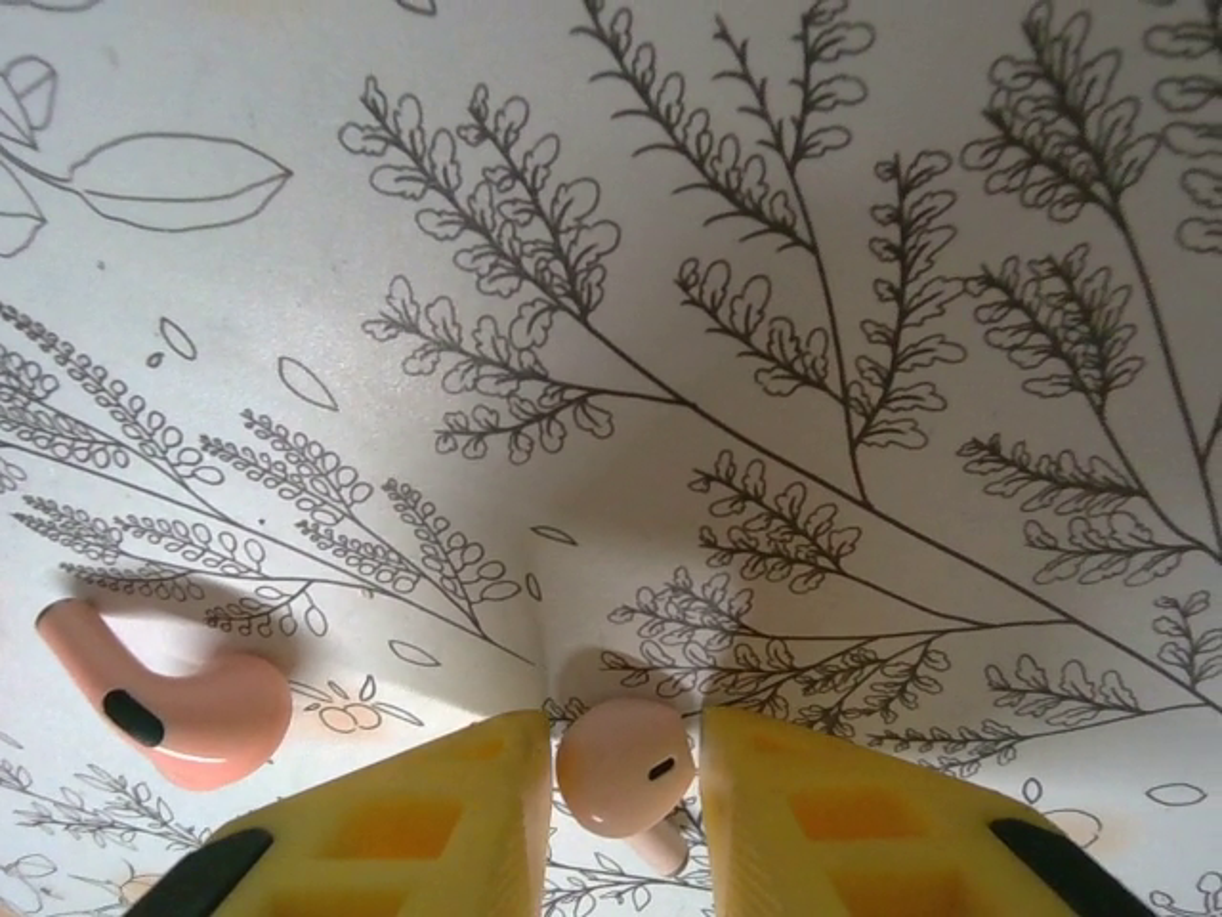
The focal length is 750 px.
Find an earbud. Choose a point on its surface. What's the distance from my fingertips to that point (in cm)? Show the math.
Where the fingertips would meet: pixel (626, 742), depth ≈ 9.3 cm
Earbud: pixel (214, 725), depth ≈ 8.5 cm
Ahead = object depth - fingertip depth = 8.5 - 9.3 = -0.8 cm
Right of the fingertips ≈ -4.8 cm
Down from the fingertips ≈ -0.5 cm
Distance = √(ahead² + right² + down²) = √((-0.8)² + (-4.8)² + (-0.5)²) = 4.9 cm
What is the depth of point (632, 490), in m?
0.08
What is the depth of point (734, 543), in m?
0.08
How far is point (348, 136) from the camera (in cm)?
6.1
